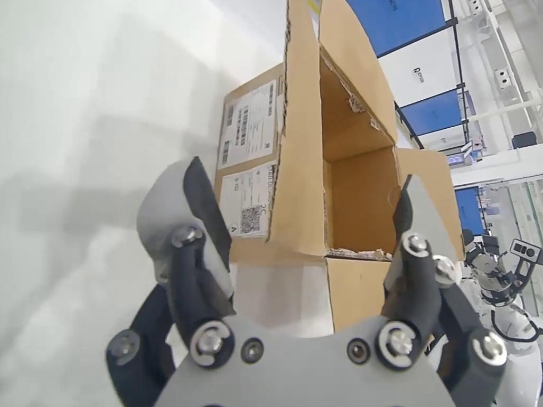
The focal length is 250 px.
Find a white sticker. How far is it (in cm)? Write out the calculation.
Pixel: (247, 191)
Edge pixels: (240, 236), (249, 170)
Span in the image = sqrt((249 - 240)**2 + (236 - 170)**2) = 67 px
Physical span ~ 7.2 cm
Distance from the camera = focal length * physical span / span in the image = 250 * 7.2 / 67 = 26.9 cm
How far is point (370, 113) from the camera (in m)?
0.413
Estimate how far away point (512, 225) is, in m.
6.092
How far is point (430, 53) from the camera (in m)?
3.120
